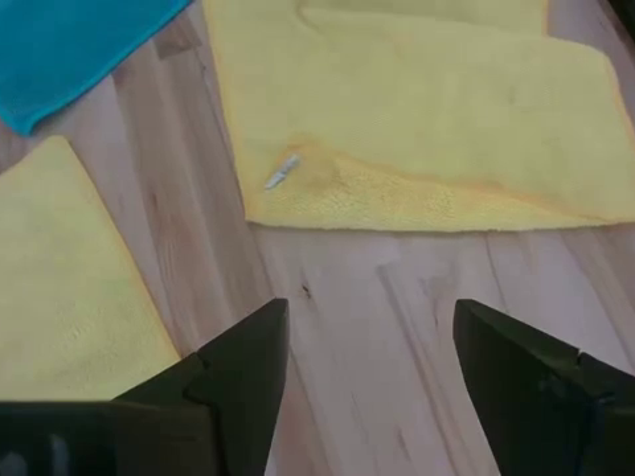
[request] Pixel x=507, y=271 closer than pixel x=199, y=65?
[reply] yes
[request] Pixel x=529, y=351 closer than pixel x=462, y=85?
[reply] yes
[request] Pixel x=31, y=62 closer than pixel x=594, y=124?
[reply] no
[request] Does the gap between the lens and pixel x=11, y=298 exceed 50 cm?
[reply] no
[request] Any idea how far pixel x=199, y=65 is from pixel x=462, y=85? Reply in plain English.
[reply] Roughly 21.8 cm.
